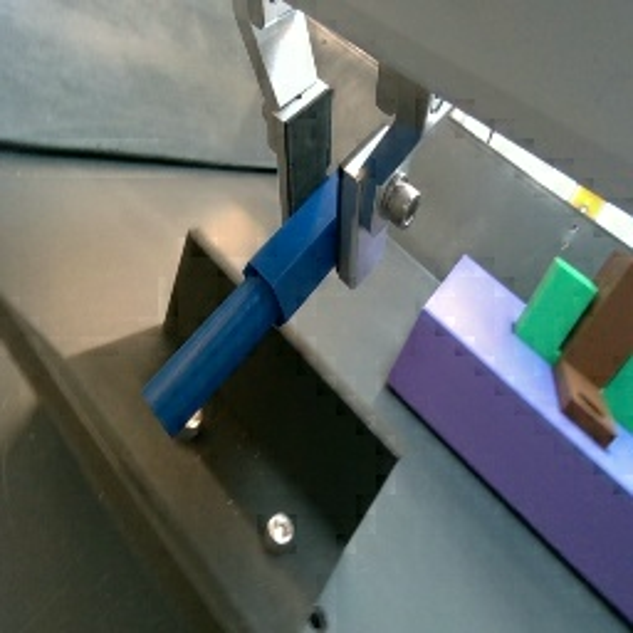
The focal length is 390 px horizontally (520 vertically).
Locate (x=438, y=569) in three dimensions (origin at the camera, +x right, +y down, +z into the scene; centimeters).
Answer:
(6.4, 9.4, 18.9)

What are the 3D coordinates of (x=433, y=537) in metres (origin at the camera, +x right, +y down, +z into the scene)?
(0.065, 0.087, 0.202)

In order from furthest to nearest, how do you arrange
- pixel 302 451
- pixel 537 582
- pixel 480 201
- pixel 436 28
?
pixel 480 201 → pixel 537 582 → pixel 302 451 → pixel 436 28

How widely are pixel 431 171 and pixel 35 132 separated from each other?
0.451 metres

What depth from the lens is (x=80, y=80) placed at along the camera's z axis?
281 mm

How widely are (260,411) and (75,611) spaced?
8.4 cm

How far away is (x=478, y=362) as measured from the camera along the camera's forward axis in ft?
0.805

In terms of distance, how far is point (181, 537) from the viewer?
131 millimetres

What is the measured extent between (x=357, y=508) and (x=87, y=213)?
210 mm

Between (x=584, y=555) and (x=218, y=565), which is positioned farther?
(x=584, y=555)

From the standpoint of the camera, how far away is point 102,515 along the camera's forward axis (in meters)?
0.131

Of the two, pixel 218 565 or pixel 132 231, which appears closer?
pixel 218 565

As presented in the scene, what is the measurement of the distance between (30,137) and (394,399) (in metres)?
0.277

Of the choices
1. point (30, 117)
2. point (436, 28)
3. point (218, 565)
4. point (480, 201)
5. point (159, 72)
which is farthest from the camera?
point (480, 201)

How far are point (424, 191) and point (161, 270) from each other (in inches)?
15.89

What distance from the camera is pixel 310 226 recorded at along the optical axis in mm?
134

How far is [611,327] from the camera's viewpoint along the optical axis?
280 mm

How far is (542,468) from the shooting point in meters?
0.237

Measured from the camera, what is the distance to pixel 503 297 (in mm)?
396

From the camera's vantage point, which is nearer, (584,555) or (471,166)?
(584,555)

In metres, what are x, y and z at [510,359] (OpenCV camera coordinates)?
(0.142, 0.023, 0.270)

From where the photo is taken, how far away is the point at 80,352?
0.560 ft

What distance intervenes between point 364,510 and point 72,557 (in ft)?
0.338
